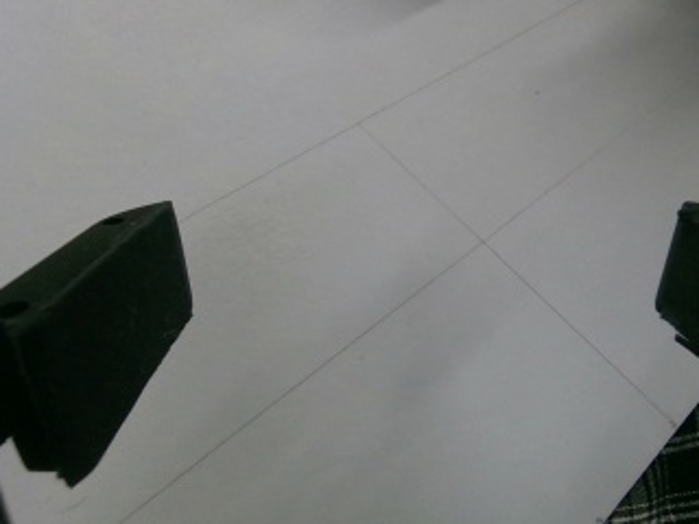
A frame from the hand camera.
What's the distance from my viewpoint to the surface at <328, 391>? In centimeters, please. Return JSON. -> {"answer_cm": 18.4}
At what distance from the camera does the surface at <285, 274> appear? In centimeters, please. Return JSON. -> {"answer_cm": 20.9}
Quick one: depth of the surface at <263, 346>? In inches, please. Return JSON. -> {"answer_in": 7.6}
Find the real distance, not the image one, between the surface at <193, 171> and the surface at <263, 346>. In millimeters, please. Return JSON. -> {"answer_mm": 97}
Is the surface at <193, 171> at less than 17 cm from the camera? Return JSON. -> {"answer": false}
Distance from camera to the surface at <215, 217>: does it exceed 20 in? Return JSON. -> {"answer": false}
